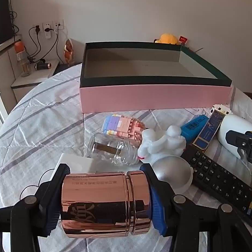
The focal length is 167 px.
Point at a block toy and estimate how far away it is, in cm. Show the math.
Location: (121, 125)
Endpoints: (120, 137), (127, 116)
Size in pixels = sqrt((127 - 120)^2 + (137 - 116)^2) = 22 px
Real size ≈ 2.4 cm
Depth = focal length * real size / size in pixels = 167 * 2.4 / 22 = 18.2 cm
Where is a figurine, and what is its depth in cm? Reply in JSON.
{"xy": [163, 146], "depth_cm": 15.0}
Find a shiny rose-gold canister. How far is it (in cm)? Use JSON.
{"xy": [106, 207], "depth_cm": 8.2}
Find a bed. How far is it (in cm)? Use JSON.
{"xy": [42, 130], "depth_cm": 23.3}
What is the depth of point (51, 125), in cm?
24.2
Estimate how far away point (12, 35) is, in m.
1.04
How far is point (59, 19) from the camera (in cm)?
110.2
